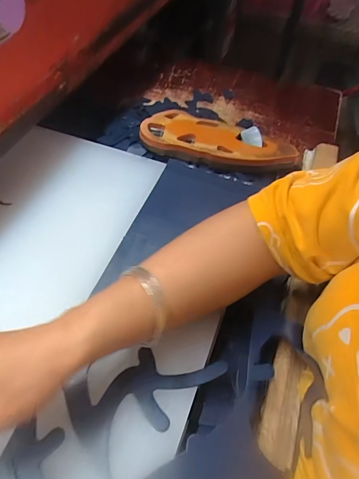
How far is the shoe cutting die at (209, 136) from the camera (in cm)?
56.2
